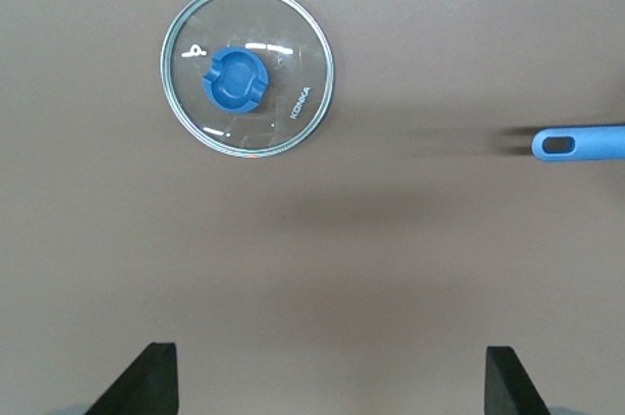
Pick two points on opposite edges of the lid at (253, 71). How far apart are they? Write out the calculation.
Physical size ≈ 17.1 cm
Opposite edges: (161, 71), (332, 71)
Size in the image = 332 - 161 = 171 px
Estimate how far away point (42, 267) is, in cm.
58.7
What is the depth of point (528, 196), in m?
0.56
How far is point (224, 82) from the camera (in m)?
0.48
